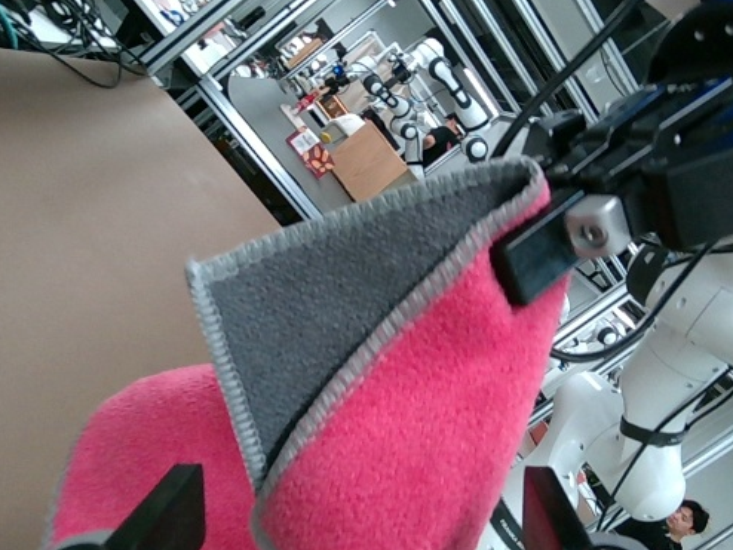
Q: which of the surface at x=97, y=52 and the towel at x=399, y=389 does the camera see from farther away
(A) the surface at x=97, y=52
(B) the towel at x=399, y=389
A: A
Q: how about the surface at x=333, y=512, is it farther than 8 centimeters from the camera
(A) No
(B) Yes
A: B
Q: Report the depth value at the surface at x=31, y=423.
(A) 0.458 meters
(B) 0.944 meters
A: A
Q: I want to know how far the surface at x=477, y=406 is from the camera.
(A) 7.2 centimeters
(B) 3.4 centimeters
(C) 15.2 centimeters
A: C
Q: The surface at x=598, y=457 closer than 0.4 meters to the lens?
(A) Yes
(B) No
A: B
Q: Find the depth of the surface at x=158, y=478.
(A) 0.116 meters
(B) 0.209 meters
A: B
